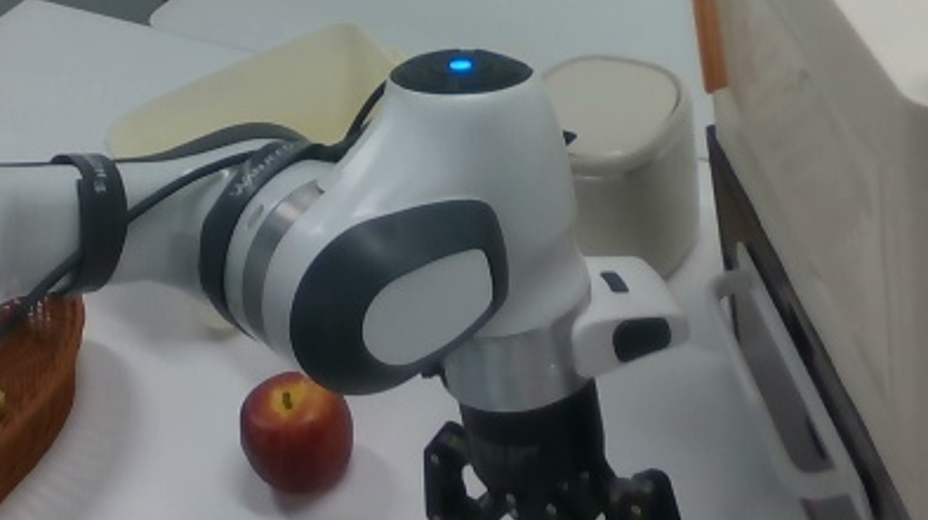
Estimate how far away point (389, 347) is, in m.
0.639
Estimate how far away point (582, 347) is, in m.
0.718
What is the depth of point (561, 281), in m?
0.708
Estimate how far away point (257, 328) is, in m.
0.665
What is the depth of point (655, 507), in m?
0.752
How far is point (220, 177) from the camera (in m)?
0.707
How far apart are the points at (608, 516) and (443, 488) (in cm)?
9.6
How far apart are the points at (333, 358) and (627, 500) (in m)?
0.219
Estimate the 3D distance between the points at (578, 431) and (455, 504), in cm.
13.2
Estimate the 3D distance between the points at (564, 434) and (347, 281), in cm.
18.4
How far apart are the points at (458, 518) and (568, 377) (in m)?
0.167
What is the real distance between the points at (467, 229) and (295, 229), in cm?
7.8
